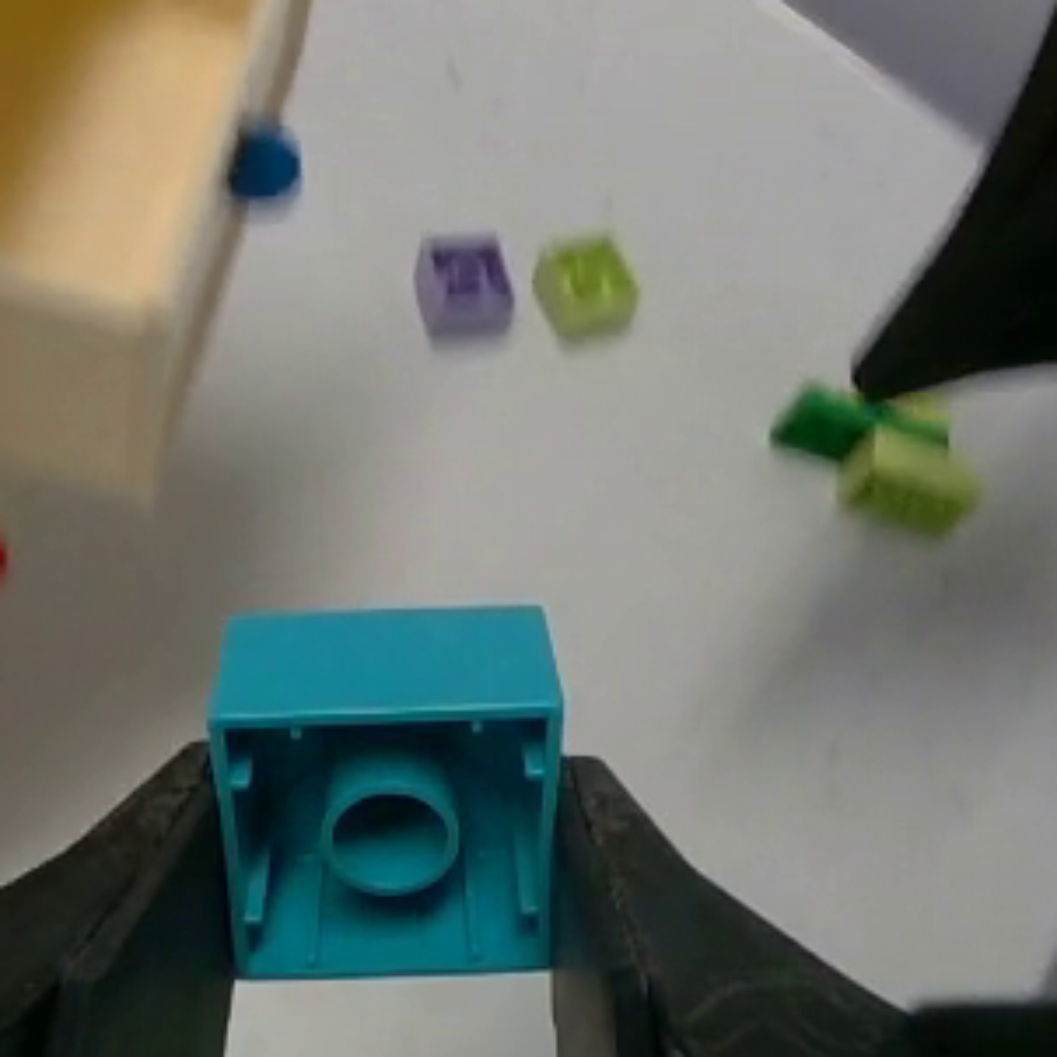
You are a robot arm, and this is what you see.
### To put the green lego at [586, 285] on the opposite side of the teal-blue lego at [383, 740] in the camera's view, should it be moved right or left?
left

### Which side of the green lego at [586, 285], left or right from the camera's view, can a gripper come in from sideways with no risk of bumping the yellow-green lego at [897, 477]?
left

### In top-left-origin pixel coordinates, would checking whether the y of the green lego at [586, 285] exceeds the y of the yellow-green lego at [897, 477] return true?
no

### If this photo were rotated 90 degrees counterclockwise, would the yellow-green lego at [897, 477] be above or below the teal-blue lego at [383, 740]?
above

